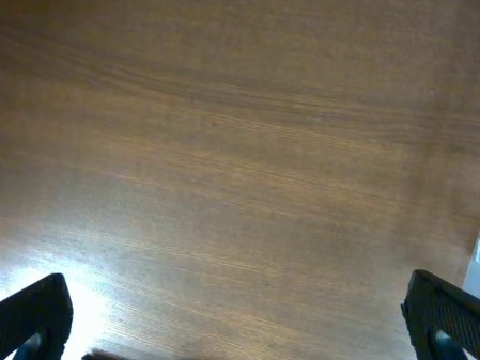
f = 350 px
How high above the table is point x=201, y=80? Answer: About 0 centimetres.
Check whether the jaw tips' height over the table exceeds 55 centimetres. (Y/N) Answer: N.
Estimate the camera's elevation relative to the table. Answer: About 39 centimetres.
